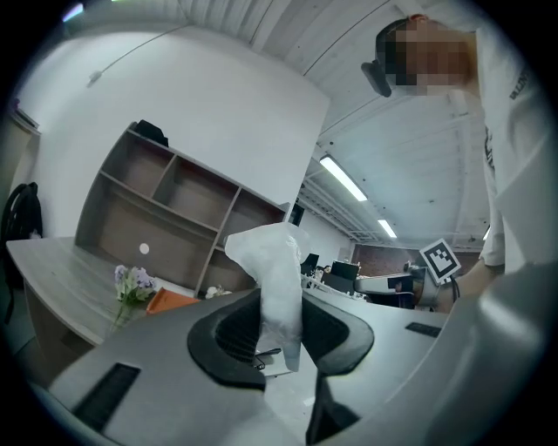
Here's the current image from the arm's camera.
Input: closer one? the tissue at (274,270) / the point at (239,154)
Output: The tissue at (274,270).
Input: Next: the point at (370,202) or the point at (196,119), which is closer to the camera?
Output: The point at (196,119).
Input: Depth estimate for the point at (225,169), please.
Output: 631mm.
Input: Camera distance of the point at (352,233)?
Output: 4566mm.
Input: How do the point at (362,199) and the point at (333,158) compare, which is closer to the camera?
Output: The point at (333,158).
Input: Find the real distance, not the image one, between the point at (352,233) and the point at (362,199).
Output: 2903mm.
